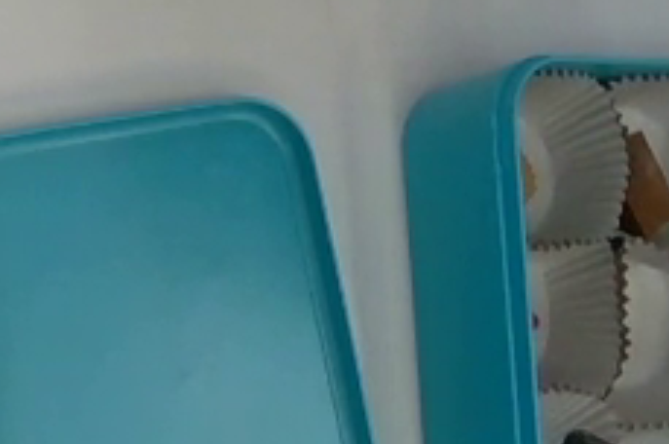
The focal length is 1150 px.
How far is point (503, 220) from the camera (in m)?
0.355
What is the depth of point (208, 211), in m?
0.372
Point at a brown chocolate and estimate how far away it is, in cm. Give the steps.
Pixel: (652, 205)
Opposite edges: (648, 238), (654, 157)
Size in pixels = √((654 - 648)² + (238 - 157)²) = 81 px
Real size ≈ 3.1 cm
Distance = focal length · real size / size in pixels = 1150 · 3.1 / 81 = 44.0 cm
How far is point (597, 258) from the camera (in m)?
0.402
